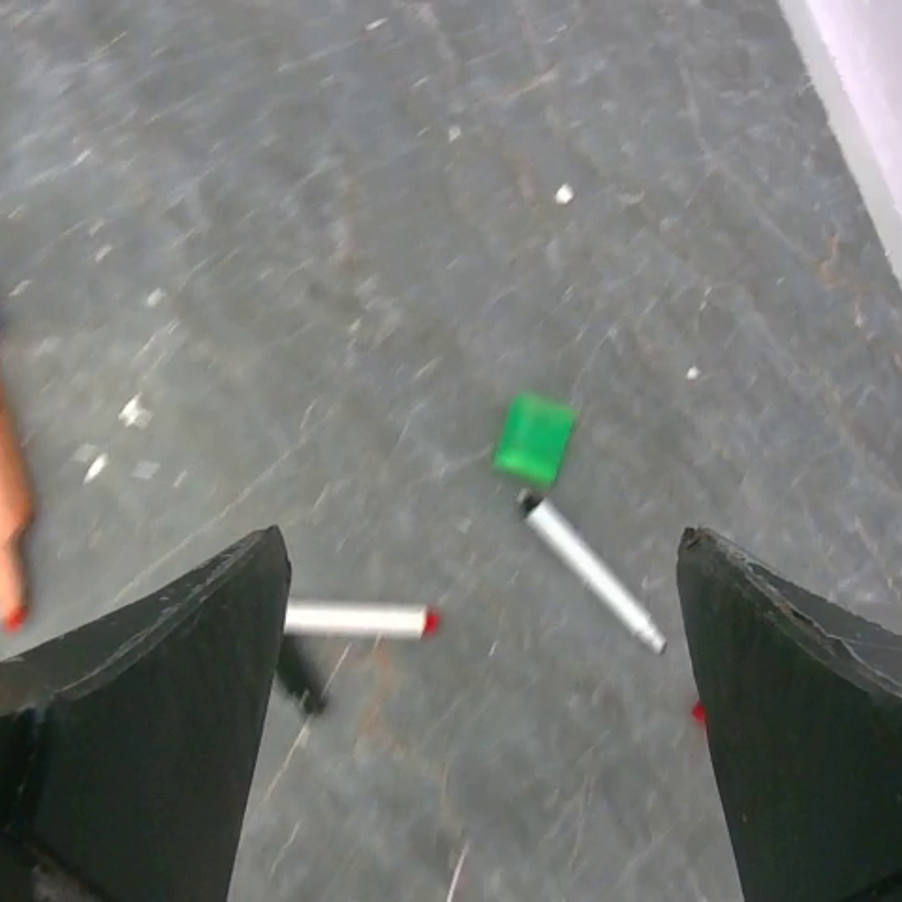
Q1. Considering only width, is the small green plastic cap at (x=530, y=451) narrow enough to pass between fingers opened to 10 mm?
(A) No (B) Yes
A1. (A) No

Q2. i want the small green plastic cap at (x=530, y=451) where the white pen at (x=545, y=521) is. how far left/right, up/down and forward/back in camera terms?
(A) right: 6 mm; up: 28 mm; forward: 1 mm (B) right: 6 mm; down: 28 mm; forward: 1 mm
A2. (B) right: 6 mm; down: 28 mm; forward: 1 mm

